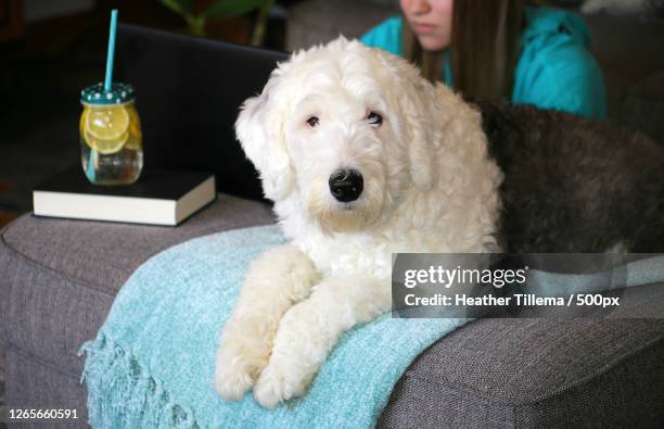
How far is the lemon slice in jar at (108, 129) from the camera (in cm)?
238.5
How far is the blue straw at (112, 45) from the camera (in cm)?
237.9
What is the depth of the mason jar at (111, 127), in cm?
240.8
